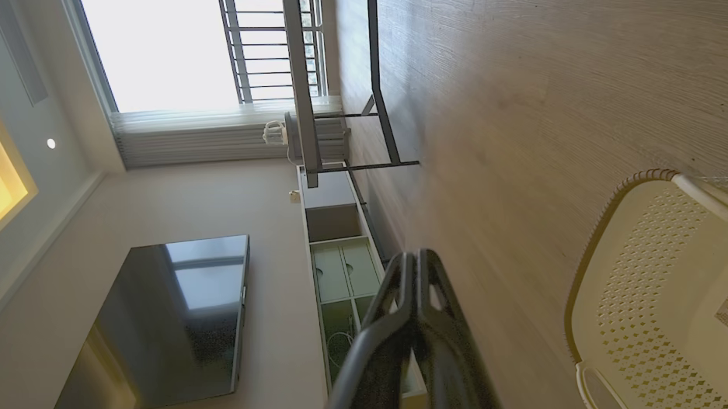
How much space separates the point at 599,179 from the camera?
586 millimetres

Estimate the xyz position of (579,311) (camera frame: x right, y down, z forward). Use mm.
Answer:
(261, 131, 439)

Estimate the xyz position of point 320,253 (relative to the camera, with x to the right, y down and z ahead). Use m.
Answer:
(-0.218, 0.253, 2.040)

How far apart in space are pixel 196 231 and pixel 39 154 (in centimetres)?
129.6

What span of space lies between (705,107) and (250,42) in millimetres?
3509

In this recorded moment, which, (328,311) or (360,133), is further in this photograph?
(360,133)

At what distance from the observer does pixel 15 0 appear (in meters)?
2.78

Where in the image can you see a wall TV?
[158, 325]

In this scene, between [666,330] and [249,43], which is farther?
[249,43]

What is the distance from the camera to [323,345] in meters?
1.80

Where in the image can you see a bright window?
[150,14]

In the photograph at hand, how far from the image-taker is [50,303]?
2.25 meters

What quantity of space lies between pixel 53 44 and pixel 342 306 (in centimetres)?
295.2

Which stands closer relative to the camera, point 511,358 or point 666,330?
point 666,330

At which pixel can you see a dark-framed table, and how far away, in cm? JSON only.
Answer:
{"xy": [336, 77], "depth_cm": 342.4}

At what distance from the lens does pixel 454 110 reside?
3.753 ft

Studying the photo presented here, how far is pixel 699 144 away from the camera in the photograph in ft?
1.35

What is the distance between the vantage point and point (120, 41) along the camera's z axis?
325.6cm

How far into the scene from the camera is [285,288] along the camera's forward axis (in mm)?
2263

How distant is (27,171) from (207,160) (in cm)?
122.2
